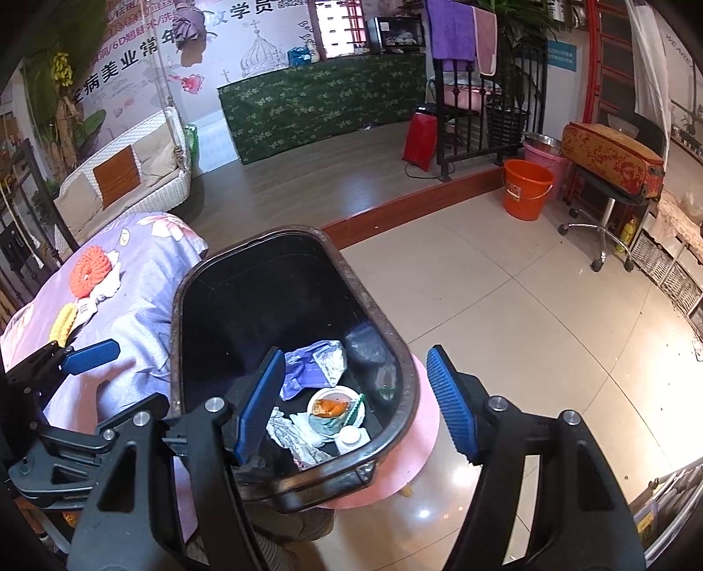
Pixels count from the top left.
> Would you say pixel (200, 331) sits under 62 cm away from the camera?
yes
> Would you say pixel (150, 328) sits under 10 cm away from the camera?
no
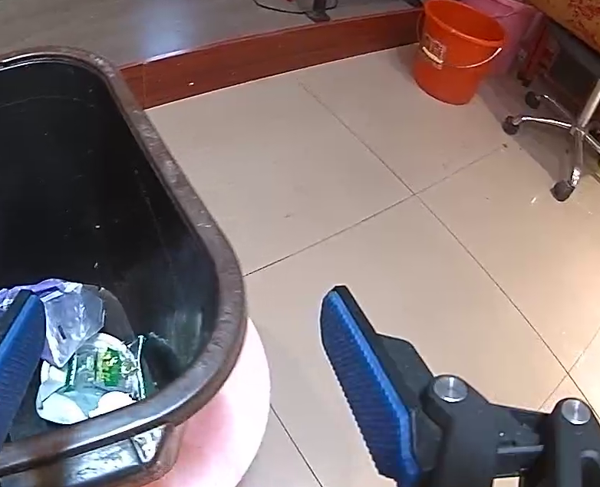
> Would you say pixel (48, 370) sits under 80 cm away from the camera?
yes
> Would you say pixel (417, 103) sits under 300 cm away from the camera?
yes
